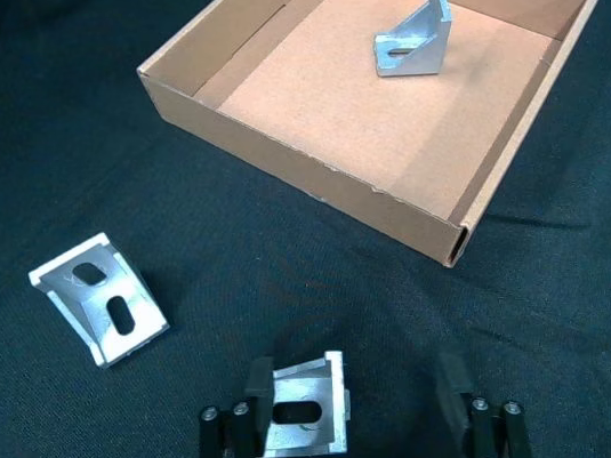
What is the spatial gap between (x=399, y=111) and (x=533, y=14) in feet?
0.412

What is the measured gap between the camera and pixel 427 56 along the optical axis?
0.274 m

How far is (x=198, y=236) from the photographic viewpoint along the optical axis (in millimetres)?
245

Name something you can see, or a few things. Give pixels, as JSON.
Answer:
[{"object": "tan box", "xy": [289, 145]}]

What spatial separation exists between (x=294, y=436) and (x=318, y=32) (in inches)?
10.21

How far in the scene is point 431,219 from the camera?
201 mm

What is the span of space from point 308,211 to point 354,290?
5.1 centimetres

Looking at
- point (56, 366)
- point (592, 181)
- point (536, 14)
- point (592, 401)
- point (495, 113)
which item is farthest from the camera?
point (536, 14)

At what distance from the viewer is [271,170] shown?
258 mm

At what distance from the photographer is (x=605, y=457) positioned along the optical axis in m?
0.185

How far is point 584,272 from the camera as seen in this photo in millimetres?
223

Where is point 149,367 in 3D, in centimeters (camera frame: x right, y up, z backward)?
(-7.3, -6.5, -21.5)

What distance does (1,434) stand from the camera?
0.677 feet

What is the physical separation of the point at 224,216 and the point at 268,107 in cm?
8.1

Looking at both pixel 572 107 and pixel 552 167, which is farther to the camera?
pixel 572 107

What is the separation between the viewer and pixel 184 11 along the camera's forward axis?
0.337 metres

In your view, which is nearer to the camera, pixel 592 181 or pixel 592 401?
pixel 592 401

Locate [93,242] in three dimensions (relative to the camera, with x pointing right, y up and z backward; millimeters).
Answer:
(-93, -6, -199)
